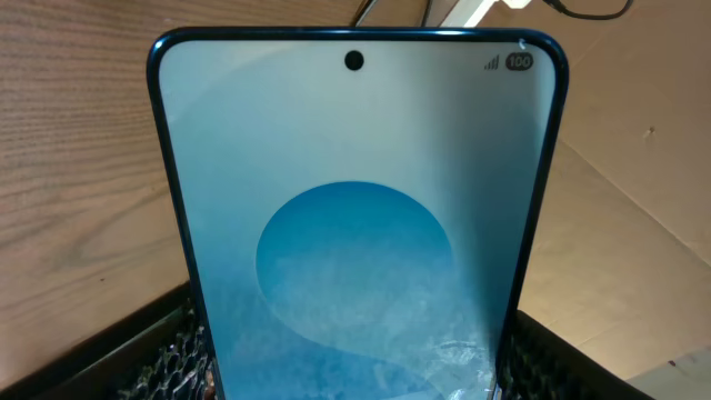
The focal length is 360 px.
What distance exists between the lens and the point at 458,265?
0.256 ft

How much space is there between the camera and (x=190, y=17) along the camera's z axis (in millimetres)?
150

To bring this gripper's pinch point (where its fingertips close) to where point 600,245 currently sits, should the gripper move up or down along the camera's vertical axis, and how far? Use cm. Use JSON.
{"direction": "down", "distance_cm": 6.5}

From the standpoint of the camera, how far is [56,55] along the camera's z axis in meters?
0.12

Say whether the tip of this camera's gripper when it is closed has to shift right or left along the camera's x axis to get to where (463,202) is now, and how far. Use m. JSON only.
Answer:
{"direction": "right", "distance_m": 0.022}

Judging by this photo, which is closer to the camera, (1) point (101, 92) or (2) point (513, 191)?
(2) point (513, 191)

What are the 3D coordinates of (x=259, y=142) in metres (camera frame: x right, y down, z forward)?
(-0.019, -0.011, 0.069)

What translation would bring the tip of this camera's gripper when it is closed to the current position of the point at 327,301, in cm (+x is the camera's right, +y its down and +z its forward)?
(-0.6, -1.1, -1.3)

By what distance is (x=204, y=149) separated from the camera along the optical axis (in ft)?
0.23

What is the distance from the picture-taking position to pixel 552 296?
0.87 meters

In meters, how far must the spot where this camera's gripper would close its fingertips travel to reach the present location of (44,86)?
0.14

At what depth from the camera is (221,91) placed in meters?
0.07

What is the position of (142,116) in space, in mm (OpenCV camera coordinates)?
(-102, -40, 171)

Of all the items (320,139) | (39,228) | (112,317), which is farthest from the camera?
(112,317)

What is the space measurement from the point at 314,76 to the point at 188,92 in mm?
23

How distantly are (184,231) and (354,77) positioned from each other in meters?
0.05

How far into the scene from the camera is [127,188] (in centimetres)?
20.2

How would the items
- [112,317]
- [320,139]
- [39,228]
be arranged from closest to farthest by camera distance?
[320,139]
[39,228]
[112,317]

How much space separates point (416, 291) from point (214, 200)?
47mm

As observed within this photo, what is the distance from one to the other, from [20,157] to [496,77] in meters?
0.17

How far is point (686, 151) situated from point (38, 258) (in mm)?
952

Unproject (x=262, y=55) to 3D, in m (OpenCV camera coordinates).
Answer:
(-0.017, -0.026, 0.064)

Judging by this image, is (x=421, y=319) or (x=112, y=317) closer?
(x=421, y=319)

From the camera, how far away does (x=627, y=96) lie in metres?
0.71

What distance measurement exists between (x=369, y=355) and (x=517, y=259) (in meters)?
0.04

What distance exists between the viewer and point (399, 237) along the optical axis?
3.00 inches

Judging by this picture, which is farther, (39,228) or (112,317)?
(112,317)
